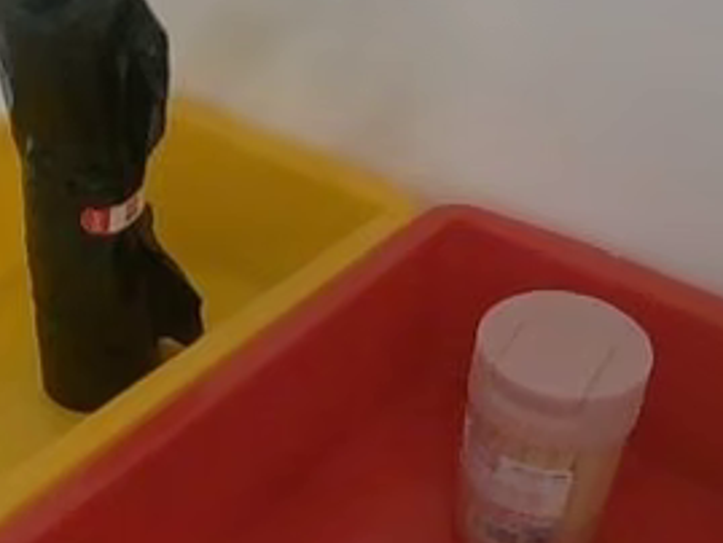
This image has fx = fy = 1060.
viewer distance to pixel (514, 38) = 37.8cm
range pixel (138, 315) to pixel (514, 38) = 16.0cm
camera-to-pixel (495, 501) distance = 32.1cm
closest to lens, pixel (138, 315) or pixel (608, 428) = pixel (608, 428)
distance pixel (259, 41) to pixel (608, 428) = 22.2cm
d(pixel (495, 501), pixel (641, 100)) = 14.1cm
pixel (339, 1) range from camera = 40.8cm
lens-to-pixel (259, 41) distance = 43.7cm
